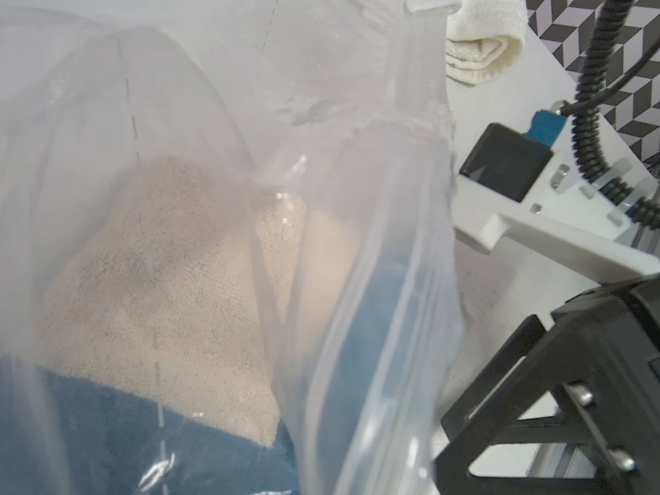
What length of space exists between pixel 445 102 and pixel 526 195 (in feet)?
0.569

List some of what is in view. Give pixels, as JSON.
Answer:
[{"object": "towel", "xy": [165, 292]}]

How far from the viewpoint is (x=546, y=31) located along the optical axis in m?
0.495

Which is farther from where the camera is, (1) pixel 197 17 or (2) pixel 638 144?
(2) pixel 638 144

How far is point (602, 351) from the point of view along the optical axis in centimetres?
11.9

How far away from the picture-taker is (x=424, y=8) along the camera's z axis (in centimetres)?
35.2

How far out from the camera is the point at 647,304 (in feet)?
0.407

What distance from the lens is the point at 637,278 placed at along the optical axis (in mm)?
142

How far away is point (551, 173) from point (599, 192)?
20 millimetres

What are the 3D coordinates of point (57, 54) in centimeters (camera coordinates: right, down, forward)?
(-15.3, -10.1, 19.9)

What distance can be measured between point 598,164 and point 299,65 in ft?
0.663

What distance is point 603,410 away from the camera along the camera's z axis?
0.391 feet

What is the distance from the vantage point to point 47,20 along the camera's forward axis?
20.2 centimetres

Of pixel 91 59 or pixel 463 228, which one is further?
pixel 91 59

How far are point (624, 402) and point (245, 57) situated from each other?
0.267 metres

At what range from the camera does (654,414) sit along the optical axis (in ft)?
0.377

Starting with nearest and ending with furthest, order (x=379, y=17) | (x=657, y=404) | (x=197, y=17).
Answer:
(x=657, y=404) → (x=197, y=17) → (x=379, y=17)

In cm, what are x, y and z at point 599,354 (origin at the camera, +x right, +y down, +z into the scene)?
(7.9, 3.1, 12.0)
